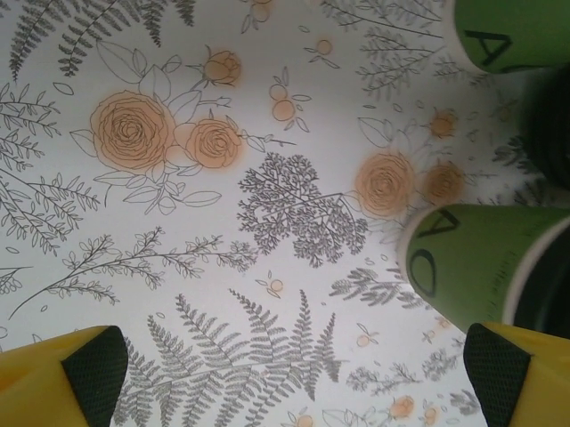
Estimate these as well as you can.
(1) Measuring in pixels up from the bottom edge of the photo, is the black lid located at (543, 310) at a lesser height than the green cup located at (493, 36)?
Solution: yes
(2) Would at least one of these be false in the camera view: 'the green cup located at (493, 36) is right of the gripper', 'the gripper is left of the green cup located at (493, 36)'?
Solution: no
